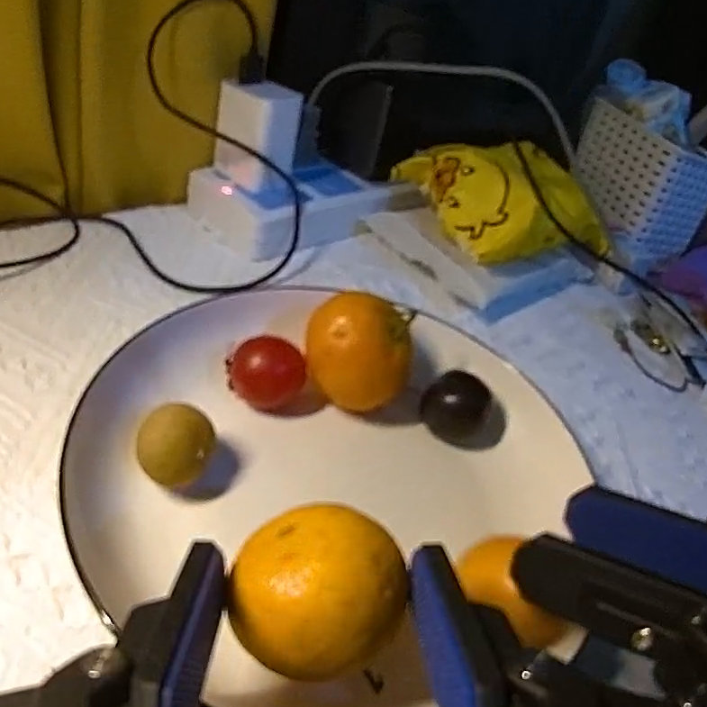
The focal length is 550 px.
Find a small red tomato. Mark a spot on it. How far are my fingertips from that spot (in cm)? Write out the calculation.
Where the fingertips would meet: pixel (313, 565), depth ≈ 13.1 cm
Small red tomato: pixel (264, 371), depth ≈ 19.3 cm
Forward = object depth - fingertip depth = 19.3 - 13.1 = 6.2 cm
Right of the fingertips ≈ -1.7 cm
Down from the fingertips ≈ -5.2 cm
Total distance = √(forward² + right² + down²) = √(6.2² + (-1.7)² + (-5.2)²) = 8.3 cm
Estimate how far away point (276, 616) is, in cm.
10.6
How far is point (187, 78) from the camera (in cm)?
24.8
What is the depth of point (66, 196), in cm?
28.3
